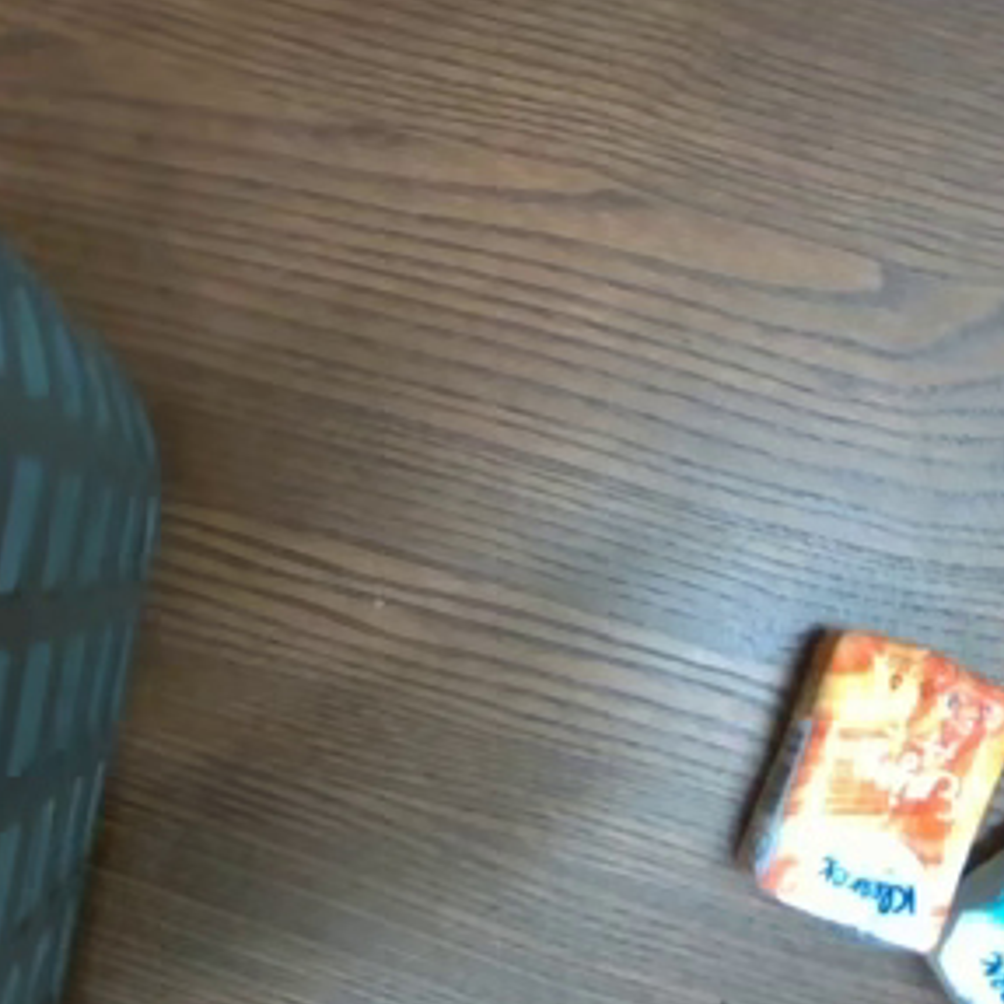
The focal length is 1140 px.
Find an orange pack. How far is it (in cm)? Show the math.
Location: (883, 778)
Endpoints: (829, 917), (931, 652)
Size in the image = sqrt((931 - 829)^2 + (917 - 652)^2) = 284 px
Real size: about 7.6 cm
Depth = focal length * real size / size in the image = 1140 * 7.6 / 284 = 30.5 cm
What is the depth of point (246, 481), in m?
0.337
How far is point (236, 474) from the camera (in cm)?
33.7
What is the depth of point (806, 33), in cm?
33.4
